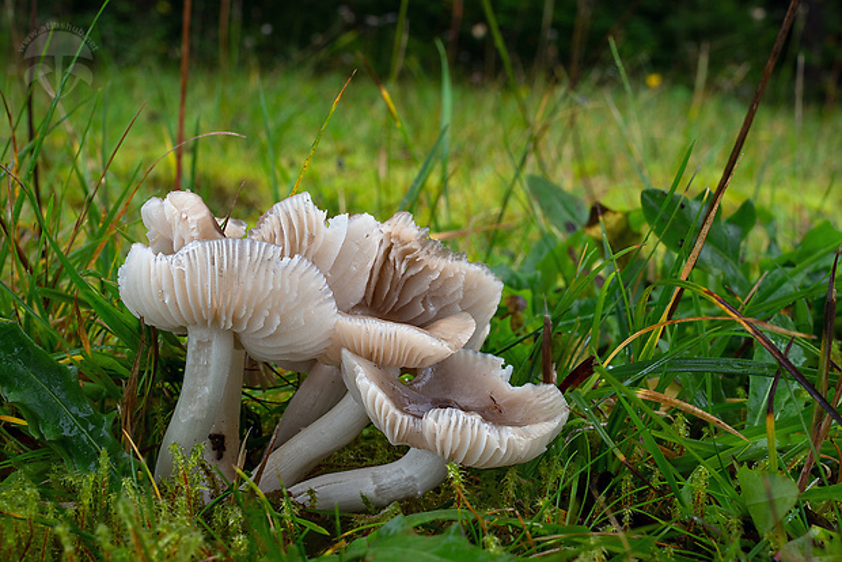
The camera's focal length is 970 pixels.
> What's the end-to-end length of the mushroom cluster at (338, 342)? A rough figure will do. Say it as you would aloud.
four inches
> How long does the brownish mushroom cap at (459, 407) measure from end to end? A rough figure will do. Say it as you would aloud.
two inches
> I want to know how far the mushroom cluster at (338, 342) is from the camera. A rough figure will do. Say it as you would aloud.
nine inches
